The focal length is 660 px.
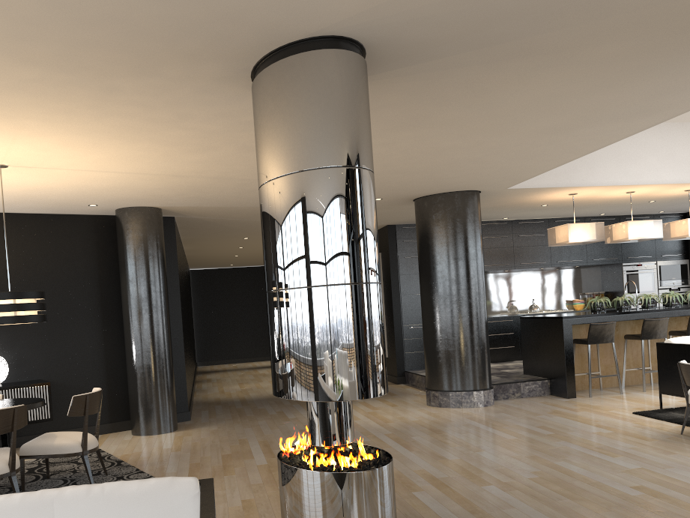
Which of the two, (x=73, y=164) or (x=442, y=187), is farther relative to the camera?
(x=442, y=187)

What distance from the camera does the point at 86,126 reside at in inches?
184

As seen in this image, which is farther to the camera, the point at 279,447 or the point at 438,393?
the point at 438,393

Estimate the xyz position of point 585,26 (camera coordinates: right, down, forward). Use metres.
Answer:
(1.25, -1.20, 3.56)

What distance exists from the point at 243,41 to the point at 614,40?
202 centimetres

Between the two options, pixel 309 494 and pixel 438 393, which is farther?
pixel 438 393

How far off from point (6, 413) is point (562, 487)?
13.3ft

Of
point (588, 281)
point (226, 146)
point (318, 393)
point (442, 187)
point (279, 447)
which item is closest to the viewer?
point (318, 393)

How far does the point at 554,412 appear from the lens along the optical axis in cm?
750

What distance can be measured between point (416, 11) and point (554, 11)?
69cm

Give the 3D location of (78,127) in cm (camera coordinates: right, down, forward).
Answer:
(-184, -90, 467)

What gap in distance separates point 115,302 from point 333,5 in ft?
20.3

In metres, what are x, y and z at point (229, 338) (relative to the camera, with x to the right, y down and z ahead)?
(-3.29, 2.26, 18.70)

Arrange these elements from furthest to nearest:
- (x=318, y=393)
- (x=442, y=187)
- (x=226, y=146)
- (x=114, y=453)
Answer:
(x=442, y=187) > (x=114, y=453) > (x=226, y=146) > (x=318, y=393)

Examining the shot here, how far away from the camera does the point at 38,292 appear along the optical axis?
17.9 feet

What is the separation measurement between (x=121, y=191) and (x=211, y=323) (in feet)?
39.4

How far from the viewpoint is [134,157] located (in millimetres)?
5629

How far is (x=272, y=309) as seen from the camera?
3656 mm

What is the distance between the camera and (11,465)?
4.78m

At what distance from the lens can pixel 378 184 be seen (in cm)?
758

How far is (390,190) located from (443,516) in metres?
4.64

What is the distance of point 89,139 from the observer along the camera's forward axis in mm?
5004

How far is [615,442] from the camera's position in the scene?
19.0ft
